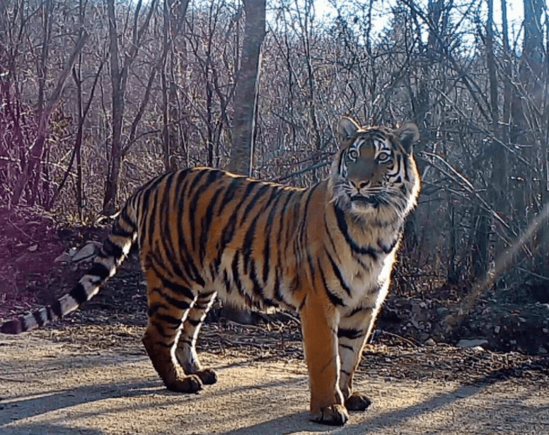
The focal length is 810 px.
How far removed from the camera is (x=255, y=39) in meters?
8.56

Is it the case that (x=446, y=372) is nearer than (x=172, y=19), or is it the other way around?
(x=446, y=372)

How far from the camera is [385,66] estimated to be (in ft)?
38.7

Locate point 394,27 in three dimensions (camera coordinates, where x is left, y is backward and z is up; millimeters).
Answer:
(-1722, -11562, 2723)

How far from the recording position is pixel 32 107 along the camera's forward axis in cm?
1489

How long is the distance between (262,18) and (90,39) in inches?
425

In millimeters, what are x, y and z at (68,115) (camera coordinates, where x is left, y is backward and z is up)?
(4403, -17250, 2183)

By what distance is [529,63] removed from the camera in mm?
9203

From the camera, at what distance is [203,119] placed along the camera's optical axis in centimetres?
1284

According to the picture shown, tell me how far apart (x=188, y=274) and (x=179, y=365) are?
0.75 metres

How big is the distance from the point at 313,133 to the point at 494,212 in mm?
4093

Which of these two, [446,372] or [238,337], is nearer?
[446,372]

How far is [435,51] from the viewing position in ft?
32.6

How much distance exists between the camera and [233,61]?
47.6ft

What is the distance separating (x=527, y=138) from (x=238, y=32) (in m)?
5.50

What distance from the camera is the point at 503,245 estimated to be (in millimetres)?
10000

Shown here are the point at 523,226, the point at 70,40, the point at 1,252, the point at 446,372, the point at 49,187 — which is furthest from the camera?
the point at 70,40

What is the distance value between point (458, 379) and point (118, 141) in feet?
28.3

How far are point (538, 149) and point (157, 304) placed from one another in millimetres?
5104

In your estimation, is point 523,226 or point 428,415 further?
point 523,226

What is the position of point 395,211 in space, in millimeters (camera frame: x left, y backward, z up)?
(-787, -5254, 42)

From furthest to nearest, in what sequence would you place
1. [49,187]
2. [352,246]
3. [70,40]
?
[70,40] > [49,187] > [352,246]

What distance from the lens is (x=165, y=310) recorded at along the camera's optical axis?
580 centimetres
